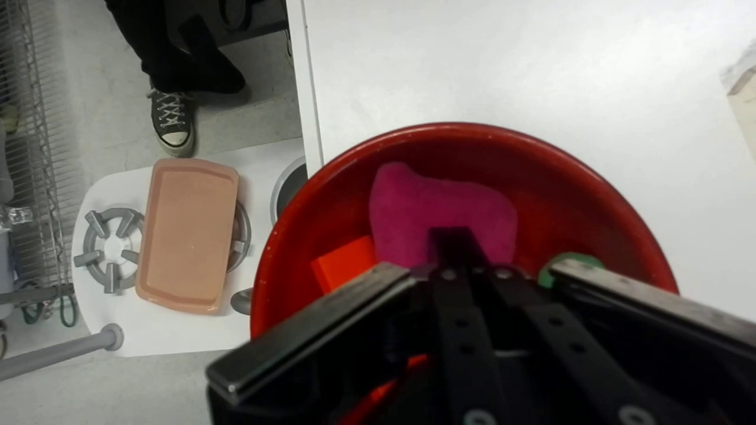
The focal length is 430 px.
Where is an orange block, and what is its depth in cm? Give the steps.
Pixel: (350, 260)
Edge pixels: (317, 278), (374, 250)
Size in pixels = √((374 - 317)² + (278 - 250)²) = 64 px
Physical size ≈ 2.9 cm
Distance = focal length · physical size / size in pixels = 430 · 2.9 / 64 = 19.5 cm
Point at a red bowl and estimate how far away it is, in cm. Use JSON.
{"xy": [579, 219], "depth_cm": 17.9}
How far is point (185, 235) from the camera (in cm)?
65.9
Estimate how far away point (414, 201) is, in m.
0.187
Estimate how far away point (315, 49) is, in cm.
24.0
